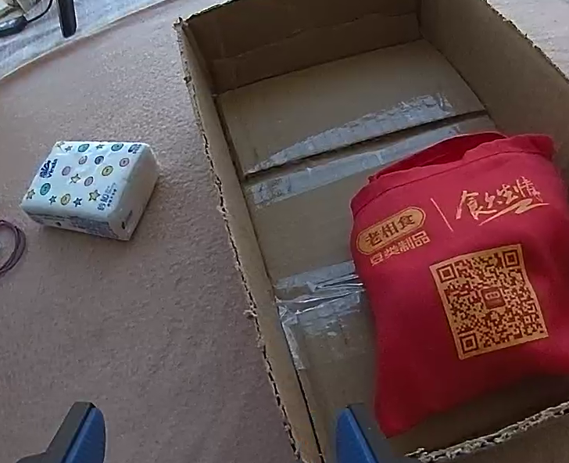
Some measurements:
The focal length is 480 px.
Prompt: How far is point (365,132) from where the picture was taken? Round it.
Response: approximately 27 cm

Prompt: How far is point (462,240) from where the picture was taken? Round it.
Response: approximately 17 cm

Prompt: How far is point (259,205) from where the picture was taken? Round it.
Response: approximately 26 cm

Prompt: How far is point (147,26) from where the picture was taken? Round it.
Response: approximately 39 cm

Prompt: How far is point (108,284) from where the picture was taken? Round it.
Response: approximately 25 cm

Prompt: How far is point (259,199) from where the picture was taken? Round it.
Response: approximately 26 cm

